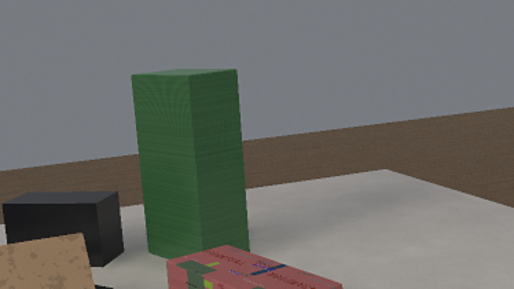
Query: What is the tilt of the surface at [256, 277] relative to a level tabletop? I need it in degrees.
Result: 0 deg
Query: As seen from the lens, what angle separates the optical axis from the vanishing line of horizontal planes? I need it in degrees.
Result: 9 deg
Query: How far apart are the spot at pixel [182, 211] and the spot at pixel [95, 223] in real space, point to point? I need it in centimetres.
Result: 6.6 cm
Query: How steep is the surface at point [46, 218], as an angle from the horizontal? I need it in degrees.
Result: 90 deg
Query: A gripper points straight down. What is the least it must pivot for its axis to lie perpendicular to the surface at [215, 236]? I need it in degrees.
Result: 90 deg
